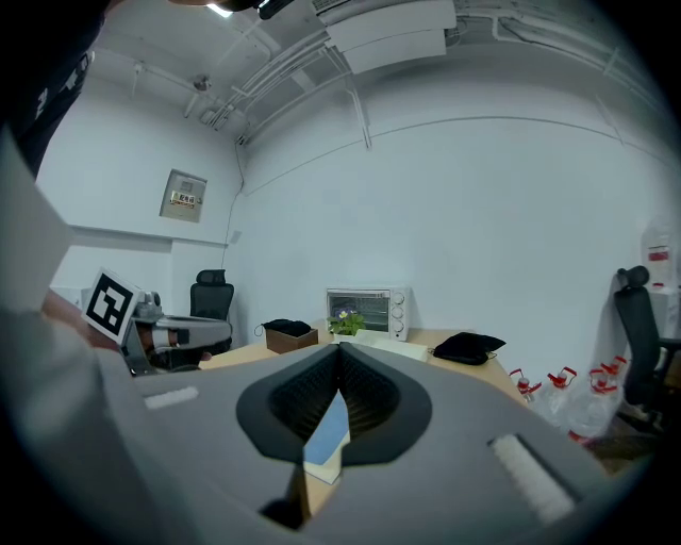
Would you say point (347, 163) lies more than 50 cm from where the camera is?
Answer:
Yes
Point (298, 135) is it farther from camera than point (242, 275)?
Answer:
No
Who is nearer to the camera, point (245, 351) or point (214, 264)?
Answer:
Point (245, 351) is nearer.
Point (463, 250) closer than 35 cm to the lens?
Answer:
No
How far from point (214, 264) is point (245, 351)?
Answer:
I get 152 cm.
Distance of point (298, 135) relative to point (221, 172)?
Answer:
It's about 108 cm.
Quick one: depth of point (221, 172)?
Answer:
Around 157 cm.
